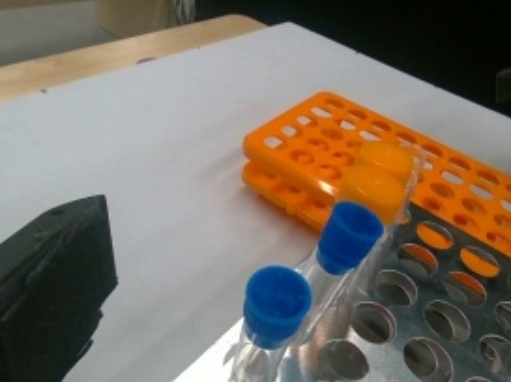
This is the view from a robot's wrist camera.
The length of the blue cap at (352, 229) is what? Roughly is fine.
1 inch.
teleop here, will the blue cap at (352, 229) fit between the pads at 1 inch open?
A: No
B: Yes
B: Yes
